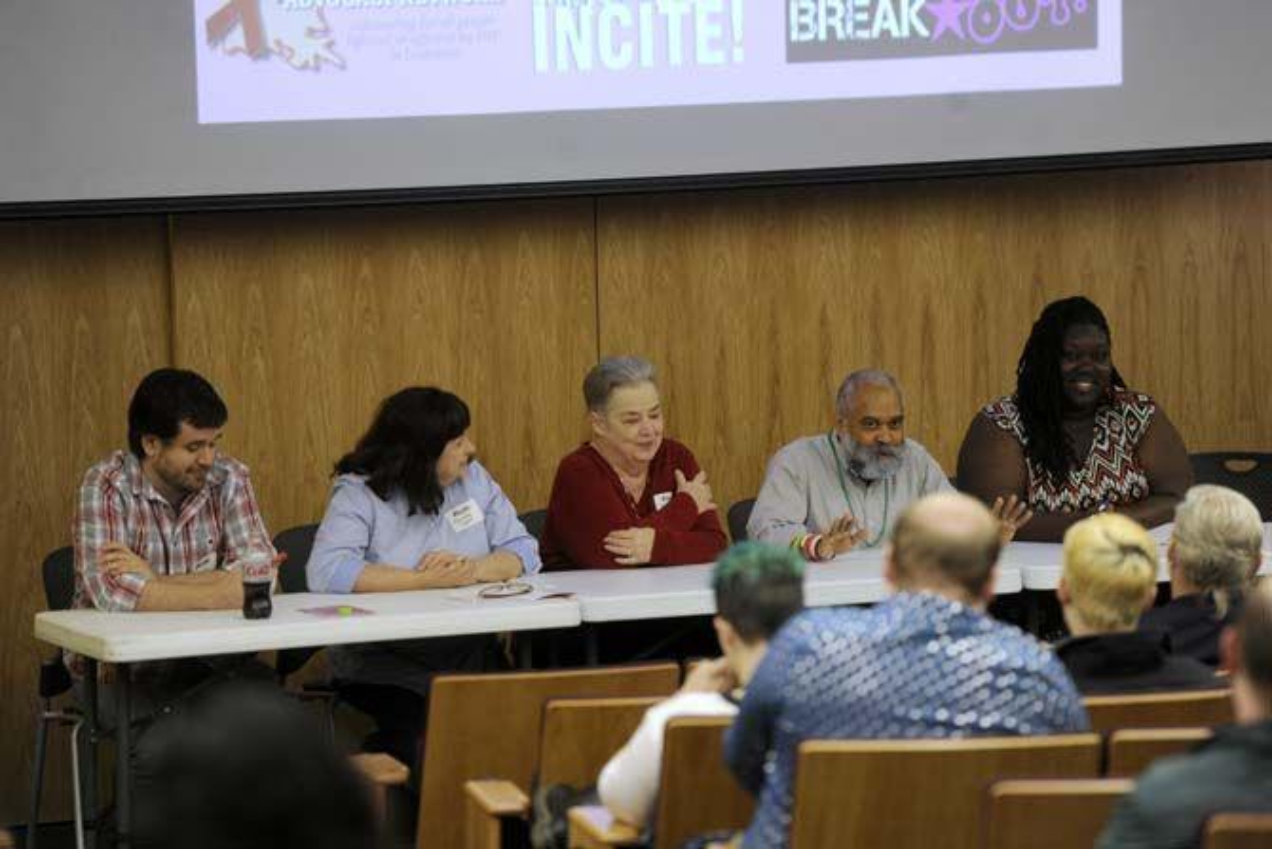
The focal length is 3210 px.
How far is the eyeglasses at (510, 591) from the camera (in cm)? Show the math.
Endpoints: (477, 594), (534, 585)
True size ≈ 15.3 cm
Apparent size = sqrt((534 - 477)^2 + (594 - 585)^2) = 58 px
Depth = focal length * true size / apparent size = 3210 * 15.3 / 58 = 846.8 cm
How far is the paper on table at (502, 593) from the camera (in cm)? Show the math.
Endpoints: (445, 598), (575, 594)
True size ≈ 34.8 cm
Apparent size = sqrt((575 - 445)^2 + (598 - 594)^2) = 130 px
Depth = focal length * true size / apparent size = 3210 * 34.8 / 130 = 859.3 cm
